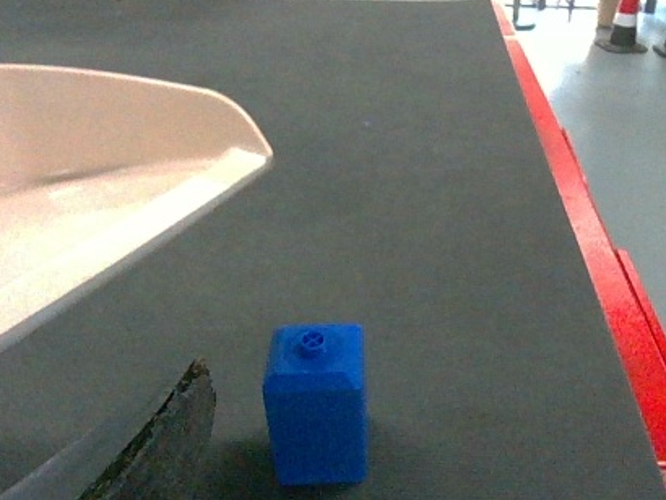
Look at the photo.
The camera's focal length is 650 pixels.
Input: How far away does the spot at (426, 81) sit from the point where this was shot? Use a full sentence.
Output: The range from the camera to the spot at (426, 81) is 90.1 cm.
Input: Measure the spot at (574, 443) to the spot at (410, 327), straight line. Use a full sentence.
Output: Measured in 3D, the distance from the spot at (574, 443) to the spot at (410, 327) is 13.6 cm.
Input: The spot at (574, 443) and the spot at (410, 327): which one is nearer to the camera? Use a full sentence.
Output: The nearer to the camera, of the spot at (574, 443) and the spot at (410, 327), is the spot at (574, 443).
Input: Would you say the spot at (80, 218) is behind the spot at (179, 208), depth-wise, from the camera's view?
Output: yes
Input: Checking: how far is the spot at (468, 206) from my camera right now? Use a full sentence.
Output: Looking through the camera, the spot at (468, 206) is about 58.8 cm away.
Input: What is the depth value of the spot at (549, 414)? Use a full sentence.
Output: From the lens, the spot at (549, 414) is about 36.1 cm away.
